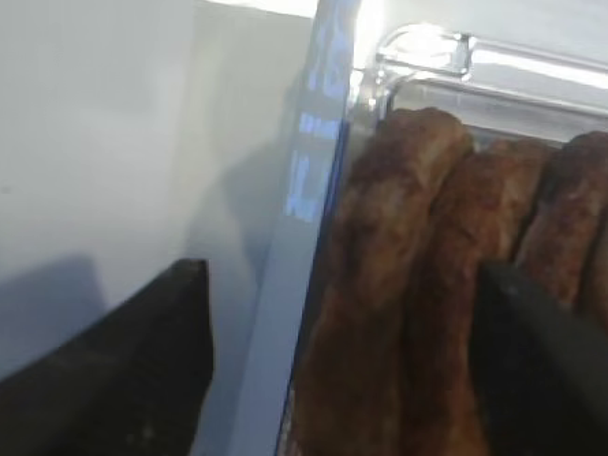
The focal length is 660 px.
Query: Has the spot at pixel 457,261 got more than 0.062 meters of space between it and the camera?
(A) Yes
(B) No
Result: A
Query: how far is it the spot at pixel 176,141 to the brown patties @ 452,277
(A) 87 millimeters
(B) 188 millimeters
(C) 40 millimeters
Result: A
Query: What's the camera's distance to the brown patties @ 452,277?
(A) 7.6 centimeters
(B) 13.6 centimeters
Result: B
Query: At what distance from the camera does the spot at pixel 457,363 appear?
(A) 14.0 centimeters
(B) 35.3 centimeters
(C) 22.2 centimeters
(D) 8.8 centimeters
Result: A
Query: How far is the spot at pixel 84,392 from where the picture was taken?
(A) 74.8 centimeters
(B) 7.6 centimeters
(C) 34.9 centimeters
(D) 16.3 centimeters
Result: B
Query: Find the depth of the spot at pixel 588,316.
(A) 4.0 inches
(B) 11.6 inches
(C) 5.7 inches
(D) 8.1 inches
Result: C
